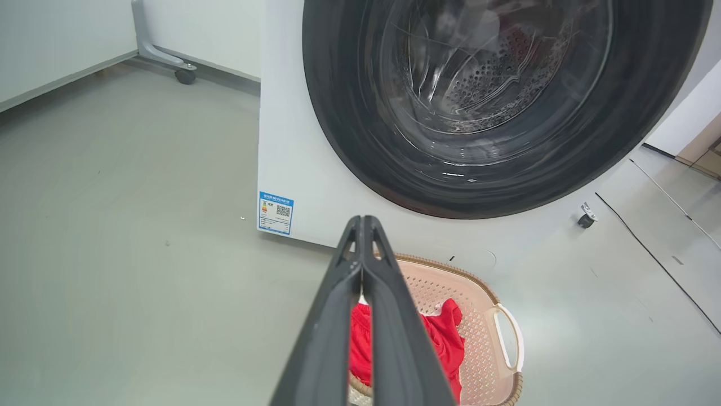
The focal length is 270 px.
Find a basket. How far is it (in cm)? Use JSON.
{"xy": [492, 379], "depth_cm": 43.8}
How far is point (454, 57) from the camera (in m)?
0.400
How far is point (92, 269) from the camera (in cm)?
45.1
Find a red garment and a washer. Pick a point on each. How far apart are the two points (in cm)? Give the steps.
Red garment: at (441, 325), depth ~ 53.2 cm
Washer: at (457, 110), depth ~ 45.1 cm
Offset in the image plane ~ 39.0 cm
Depth offset = 53.2 - 45.1 = 8.1 cm
Straight-line distance = sqrt(offset in the image plane**2 + depth offset**2) = sqrt(39.0**2 + 8.1**2) = 39.8 cm
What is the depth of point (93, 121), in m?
0.700
